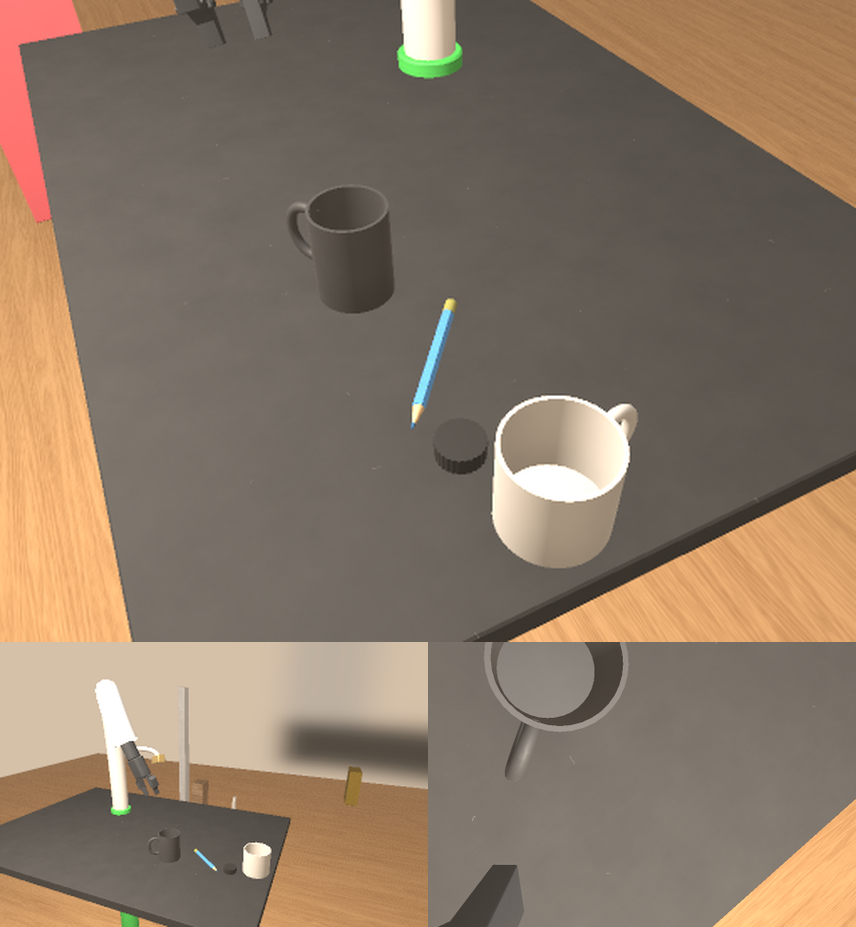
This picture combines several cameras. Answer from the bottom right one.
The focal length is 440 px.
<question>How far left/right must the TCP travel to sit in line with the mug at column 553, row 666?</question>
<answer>left by 8.9 cm</answer>
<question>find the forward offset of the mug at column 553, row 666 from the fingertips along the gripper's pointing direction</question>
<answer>~22.9 cm</answer>
